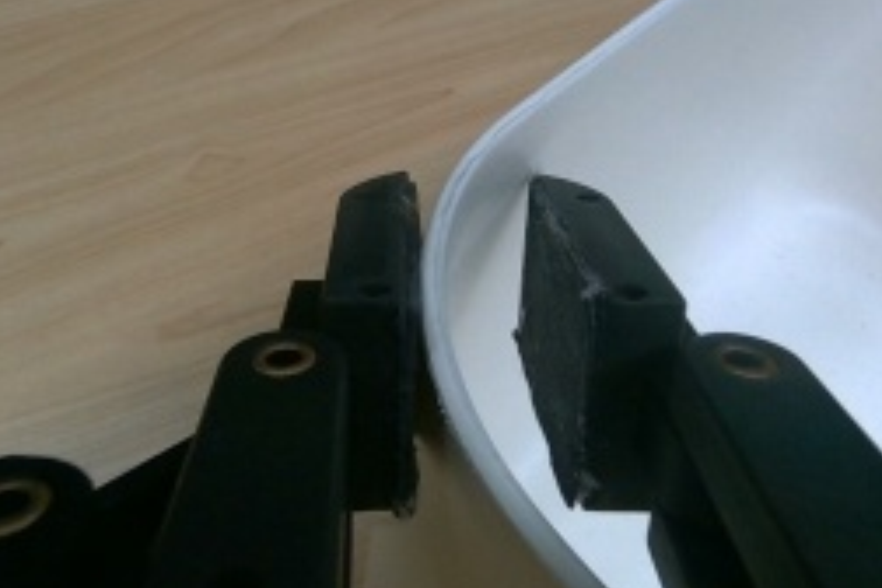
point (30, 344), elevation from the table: 0.0 cm
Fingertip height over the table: 11.8 cm
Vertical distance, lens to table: 21.0 cm
